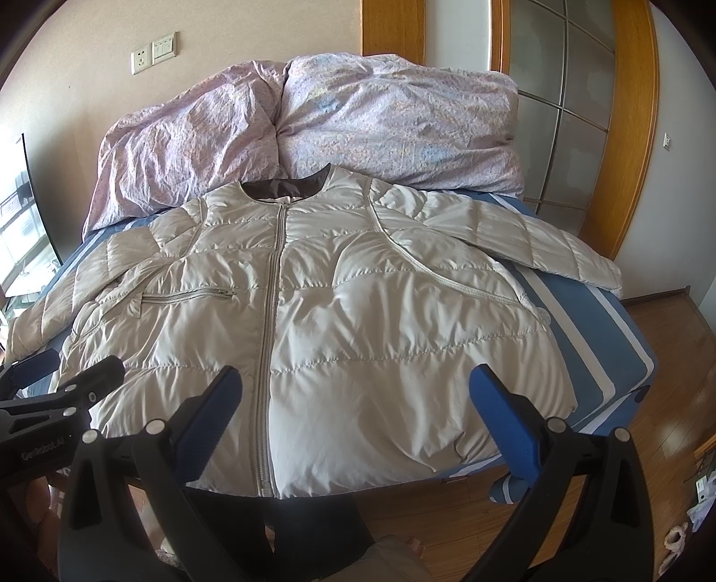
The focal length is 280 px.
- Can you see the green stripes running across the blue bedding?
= The stripes on the blue bedding are white, not green.
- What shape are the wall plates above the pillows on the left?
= The wall plates are roughly square.
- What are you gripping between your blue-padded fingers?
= Nothing is gripped.
- Which is the more distant of the beige quilted puffer jacket at (349, 314) and the surface at (182, 196)?
= surface at (182, 196)
- Estimate how far from the lens the surface at (411, 243) is. Report lengths in metres. Leave out the unit.
= 0.332
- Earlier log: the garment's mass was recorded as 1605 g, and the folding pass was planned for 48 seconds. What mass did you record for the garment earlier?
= I recorded the garment's mass as 1605 g.
